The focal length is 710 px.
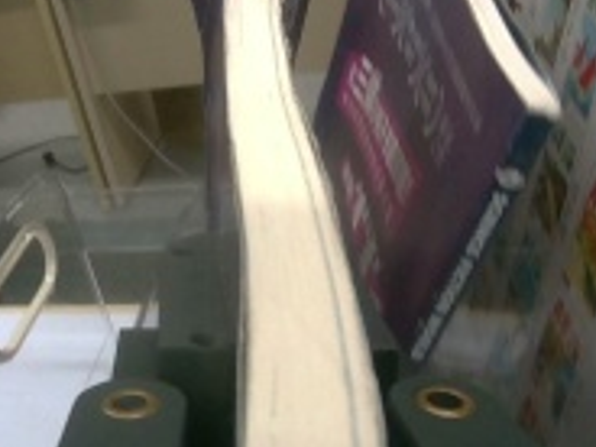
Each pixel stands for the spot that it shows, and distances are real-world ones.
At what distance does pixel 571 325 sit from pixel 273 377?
0.475 feet

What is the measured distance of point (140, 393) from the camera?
71 millimetres

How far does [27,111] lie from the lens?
2.425 metres

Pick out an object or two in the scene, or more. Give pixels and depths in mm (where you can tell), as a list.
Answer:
- slotted panel (8, 322): 339 mm
- purple book (422, 157)

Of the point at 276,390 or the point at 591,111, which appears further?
the point at 591,111

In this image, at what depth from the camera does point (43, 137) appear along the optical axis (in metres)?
2.247

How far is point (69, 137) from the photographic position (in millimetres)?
2204

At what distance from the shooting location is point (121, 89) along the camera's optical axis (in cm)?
164.1

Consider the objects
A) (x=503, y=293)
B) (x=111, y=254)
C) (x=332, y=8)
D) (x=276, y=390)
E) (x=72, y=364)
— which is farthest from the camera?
(x=332, y=8)

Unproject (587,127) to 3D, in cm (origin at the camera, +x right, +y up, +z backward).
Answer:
(6.9, 2.3, -18.4)

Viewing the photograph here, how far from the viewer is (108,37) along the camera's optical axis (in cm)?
155.5

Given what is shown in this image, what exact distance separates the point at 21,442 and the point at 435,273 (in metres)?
0.260

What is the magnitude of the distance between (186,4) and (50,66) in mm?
379

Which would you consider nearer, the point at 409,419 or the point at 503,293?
the point at 409,419

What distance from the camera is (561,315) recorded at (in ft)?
0.639

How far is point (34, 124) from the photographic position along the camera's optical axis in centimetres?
233.5

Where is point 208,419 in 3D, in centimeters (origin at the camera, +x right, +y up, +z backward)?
(-1.0, -2.2, -7.9)
